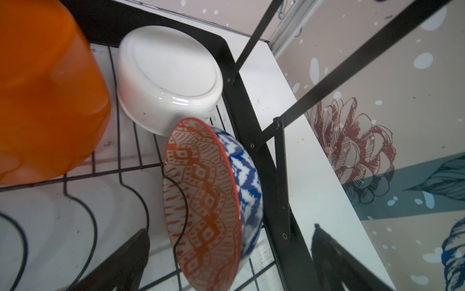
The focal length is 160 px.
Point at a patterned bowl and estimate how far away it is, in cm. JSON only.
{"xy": [197, 149], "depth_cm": 16.3}
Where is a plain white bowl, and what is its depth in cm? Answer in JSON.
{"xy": [170, 78], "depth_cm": 15.0}
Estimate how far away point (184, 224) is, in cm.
15.7
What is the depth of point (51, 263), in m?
0.121
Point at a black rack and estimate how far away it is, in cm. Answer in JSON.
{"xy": [105, 18], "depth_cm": 17.8}
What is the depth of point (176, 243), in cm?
14.6
